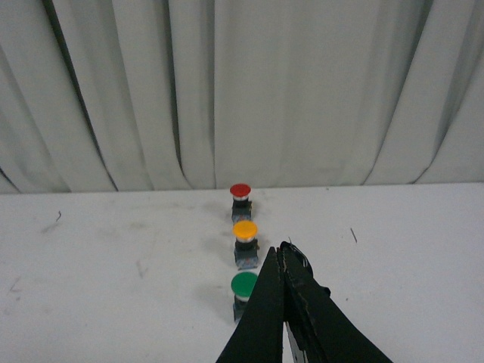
(1) In the photo, compared with the red-capped button seen at (239, 190), is the green button seen at (243, 283) down or up?
Solution: Down
(2) to bring the green button seen at (243, 283) to the red-capped button seen at (239, 190), closer to camera or farther from camera?
Solution: Farther
(3) How far should the green button seen at (243, 283) move left/right, up/down and forward/back, in the camera's frame, to reach where the yellow button seen at (244, 230) is? I need it in inches.
Solution: Right by 0.1 inches, up by 2.0 inches and forward by 3.5 inches
(4) Is the yellow button seen at (244, 230) over 1 inch wide?
Solution: Yep
